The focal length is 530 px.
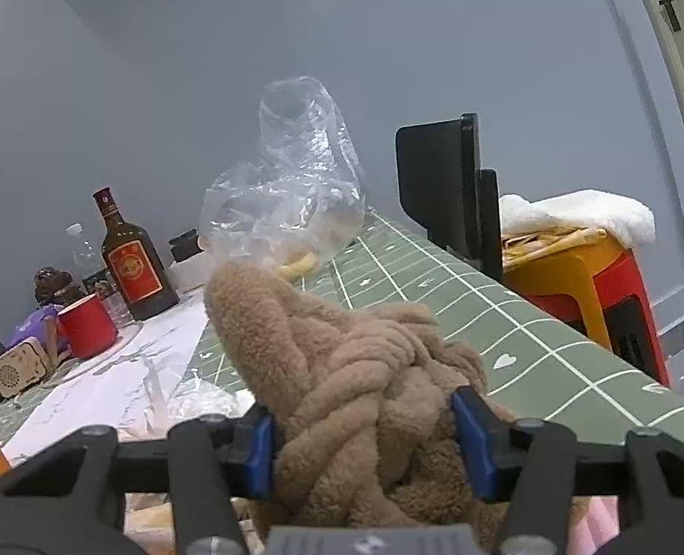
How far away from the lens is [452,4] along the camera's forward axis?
1.051m

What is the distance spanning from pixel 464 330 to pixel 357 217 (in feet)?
1.363

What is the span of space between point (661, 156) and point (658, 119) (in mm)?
99

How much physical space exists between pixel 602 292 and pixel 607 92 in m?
0.579

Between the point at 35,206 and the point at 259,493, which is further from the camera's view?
the point at 35,206

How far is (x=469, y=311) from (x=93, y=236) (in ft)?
3.042

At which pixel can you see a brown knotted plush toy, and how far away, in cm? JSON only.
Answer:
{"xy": [353, 375], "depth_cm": 11.8}

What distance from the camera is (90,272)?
39.60 inches

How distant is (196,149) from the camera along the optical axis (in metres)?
1.058

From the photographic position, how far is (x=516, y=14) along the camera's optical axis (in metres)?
1.072

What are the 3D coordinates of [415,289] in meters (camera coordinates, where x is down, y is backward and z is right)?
(0.011, -0.489, 0.067)

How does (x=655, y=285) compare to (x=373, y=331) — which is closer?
(x=373, y=331)

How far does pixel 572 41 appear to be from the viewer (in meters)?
1.099

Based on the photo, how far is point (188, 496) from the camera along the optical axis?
7.2 cm

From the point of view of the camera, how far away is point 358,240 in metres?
0.786

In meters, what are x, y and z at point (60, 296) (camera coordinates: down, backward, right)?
(0.040, -1.000, -0.585)

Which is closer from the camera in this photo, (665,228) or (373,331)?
(373,331)

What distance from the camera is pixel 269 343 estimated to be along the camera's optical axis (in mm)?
125

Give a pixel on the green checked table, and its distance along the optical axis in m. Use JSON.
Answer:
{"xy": [560, 361], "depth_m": 0.277}
